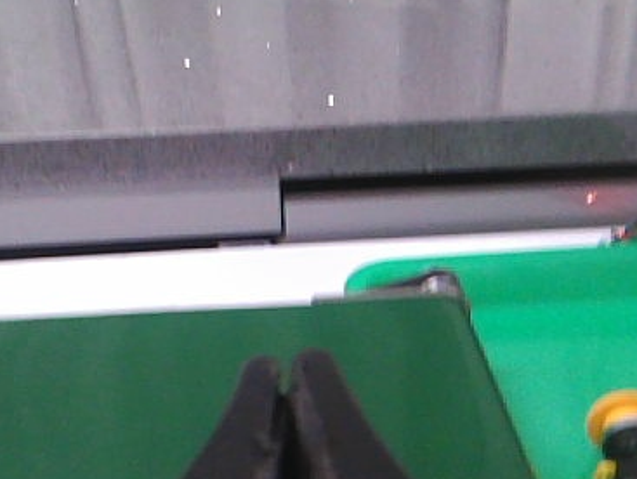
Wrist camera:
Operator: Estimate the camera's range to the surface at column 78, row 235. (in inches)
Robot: 24.5
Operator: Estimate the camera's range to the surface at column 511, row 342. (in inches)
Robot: 20.4
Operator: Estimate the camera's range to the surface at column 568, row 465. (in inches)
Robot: 16.9
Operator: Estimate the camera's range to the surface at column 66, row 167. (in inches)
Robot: 23.0
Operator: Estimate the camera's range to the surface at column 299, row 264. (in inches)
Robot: 24.0
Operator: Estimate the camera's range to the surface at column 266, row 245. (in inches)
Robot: 25.1
